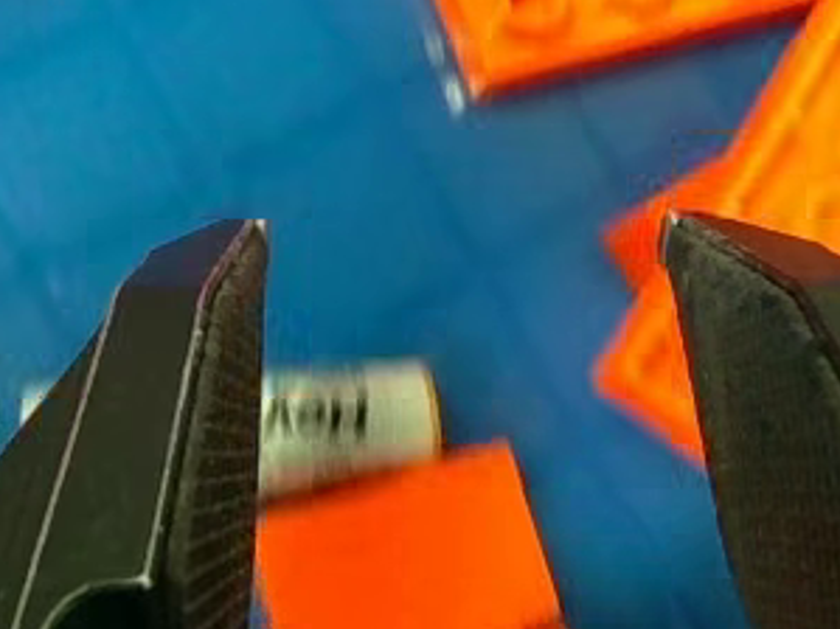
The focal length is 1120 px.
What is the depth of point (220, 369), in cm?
7.8
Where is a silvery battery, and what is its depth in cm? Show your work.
Location: (341, 425)
Opposite edges: (342, 369), (351, 476)
Size in the image = sqrt((351 - 342)^2 + (476 - 369)^2) = 107 px
Actual size: about 1.2 cm
Distance from the camera = focal length * actual size / size in the image = 1120 * 1.2 / 107 = 12.6 cm
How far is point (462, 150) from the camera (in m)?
0.15
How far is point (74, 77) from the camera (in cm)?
14.8
